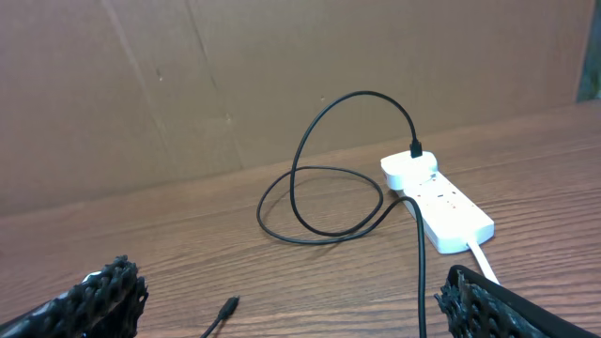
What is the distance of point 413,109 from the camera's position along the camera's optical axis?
577mm

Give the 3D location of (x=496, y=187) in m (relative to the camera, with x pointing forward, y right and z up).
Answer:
(0.396, 0.260, -0.026)

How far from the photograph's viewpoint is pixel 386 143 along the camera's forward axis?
59.5cm

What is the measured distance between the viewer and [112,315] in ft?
0.255

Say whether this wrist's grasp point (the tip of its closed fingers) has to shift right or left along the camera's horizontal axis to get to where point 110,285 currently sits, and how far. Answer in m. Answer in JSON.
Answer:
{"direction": "left", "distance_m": 0.047}

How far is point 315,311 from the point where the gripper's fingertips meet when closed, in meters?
0.227

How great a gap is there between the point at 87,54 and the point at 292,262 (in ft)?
1.770

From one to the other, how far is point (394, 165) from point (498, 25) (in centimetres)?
33.2

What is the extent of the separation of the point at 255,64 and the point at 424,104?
0.324m

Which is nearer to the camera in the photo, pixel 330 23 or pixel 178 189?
pixel 330 23

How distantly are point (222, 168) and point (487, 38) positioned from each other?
55.2 centimetres

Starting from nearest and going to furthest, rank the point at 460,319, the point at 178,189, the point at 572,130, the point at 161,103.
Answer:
the point at 460,319, the point at 572,130, the point at 161,103, the point at 178,189

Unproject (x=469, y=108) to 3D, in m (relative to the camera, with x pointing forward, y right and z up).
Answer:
(0.572, 0.323, 0.112)

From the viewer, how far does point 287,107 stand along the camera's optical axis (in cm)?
58.7

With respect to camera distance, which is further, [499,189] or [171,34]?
[171,34]

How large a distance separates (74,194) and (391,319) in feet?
2.467

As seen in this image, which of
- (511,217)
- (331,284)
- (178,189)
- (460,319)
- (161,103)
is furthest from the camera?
(178,189)

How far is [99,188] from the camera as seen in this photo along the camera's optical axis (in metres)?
0.696

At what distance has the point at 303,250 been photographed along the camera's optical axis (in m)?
0.378

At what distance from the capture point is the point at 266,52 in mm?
544

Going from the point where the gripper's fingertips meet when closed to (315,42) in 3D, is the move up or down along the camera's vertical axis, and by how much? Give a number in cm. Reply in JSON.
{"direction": "up", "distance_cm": 25.4}

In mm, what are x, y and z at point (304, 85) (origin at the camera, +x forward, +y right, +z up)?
(568, 13, 152)

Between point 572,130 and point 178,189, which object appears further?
point 178,189

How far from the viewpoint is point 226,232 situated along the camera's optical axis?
1.485ft

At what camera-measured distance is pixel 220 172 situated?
0.657 meters

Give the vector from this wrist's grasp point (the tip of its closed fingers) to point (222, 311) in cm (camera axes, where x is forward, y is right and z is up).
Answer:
(21.8, -7.8, -11.3)

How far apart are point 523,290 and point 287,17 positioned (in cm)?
49.3
